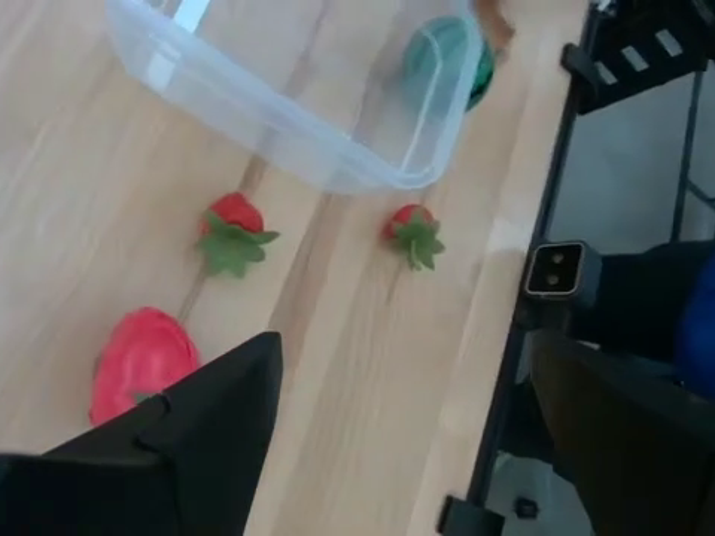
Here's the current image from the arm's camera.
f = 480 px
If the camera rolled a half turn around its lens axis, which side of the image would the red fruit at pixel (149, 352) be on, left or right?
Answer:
right
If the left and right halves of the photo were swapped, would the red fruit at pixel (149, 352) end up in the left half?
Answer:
no
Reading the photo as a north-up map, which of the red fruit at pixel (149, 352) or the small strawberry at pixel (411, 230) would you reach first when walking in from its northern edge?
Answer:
the small strawberry
